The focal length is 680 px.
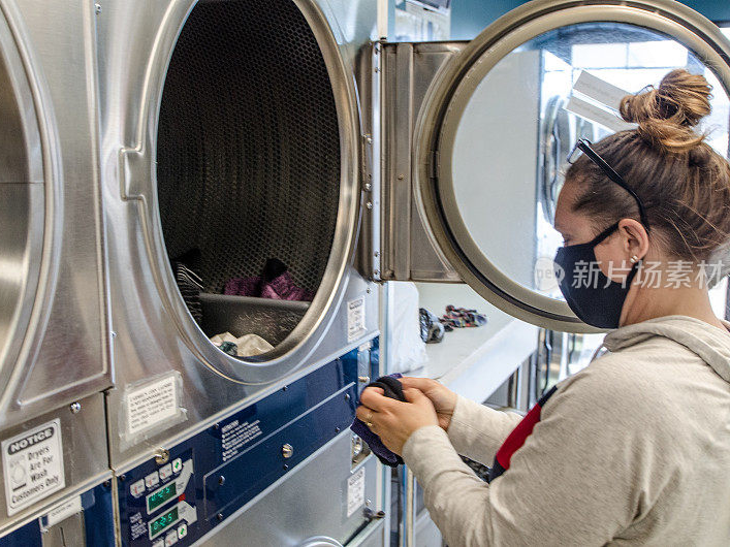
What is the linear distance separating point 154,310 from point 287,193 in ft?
2.44

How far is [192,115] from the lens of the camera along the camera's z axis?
170cm

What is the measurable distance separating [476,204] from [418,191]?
135 mm

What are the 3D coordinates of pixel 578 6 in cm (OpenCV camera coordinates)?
(42, -52, 135)

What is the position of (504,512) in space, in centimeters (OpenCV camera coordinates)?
(21, 36, 102)

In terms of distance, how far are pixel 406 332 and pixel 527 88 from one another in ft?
3.02

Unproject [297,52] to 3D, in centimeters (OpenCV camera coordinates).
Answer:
(-15, -50, 154)

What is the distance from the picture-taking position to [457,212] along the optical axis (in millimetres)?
1527

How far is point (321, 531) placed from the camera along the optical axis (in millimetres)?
1596

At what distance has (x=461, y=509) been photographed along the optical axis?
1093 millimetres

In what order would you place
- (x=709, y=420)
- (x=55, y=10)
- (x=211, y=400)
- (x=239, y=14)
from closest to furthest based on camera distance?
1. (x=55, y=10)
2. (x=709, y=420)
3. (x=211, y=400)
4. (x=239, y=14)

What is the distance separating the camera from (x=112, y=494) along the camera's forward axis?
95 centimetres

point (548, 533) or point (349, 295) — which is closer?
point (548, 533)

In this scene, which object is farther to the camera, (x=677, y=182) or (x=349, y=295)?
(x=349, y=295)

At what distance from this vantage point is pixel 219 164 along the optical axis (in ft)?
5.65

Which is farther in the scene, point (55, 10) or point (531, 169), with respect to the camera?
point (531, 169)

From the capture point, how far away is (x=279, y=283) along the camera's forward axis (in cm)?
162

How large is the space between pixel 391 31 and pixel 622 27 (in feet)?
2.59

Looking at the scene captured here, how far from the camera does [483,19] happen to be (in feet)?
13.2

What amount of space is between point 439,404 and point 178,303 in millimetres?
686

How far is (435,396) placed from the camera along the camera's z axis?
1.49m

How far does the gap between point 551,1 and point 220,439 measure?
1.05 metres

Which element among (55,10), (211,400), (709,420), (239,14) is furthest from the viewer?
(239,14)
